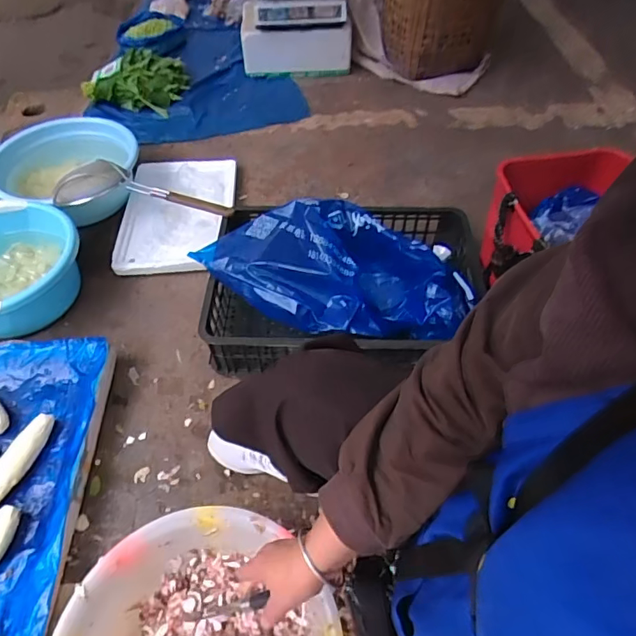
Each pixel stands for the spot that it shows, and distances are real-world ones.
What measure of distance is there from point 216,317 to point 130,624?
57.7 cm

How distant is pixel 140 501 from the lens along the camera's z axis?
849 mm

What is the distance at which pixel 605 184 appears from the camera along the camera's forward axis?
911 millimetres

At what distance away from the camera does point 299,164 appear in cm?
147.4

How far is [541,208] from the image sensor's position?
1001 mm

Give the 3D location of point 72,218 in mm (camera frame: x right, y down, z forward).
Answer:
(-588, -238, 1124)

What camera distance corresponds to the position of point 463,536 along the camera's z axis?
340 mm

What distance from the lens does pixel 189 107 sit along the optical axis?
169.2 centimetres

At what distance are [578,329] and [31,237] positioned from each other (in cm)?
126.5

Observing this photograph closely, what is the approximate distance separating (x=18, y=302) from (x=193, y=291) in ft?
1.211

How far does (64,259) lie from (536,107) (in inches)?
66.71

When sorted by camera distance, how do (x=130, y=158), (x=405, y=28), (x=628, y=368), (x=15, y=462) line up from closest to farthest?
(x=628, y=368) < (x=15, y=462) < (x=130, y=158) < (x=405, y=28)

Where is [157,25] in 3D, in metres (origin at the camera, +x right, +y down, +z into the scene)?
(-0.686, -1.251, 2.008)

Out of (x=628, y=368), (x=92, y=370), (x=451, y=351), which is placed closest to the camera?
(x=628, y=368)

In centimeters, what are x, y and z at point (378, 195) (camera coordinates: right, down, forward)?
(18.6, -37.5, 143.3)

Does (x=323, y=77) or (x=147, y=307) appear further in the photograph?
(x=323, y=77)

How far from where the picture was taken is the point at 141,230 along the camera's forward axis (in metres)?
1.230

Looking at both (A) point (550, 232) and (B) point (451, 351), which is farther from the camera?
(A) point (550, 232)

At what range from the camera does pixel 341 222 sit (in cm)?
100.8

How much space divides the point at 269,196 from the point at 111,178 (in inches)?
16.98

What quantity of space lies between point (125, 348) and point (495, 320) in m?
0.893

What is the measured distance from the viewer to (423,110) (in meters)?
1.690

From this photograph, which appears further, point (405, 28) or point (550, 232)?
point (405, 28)
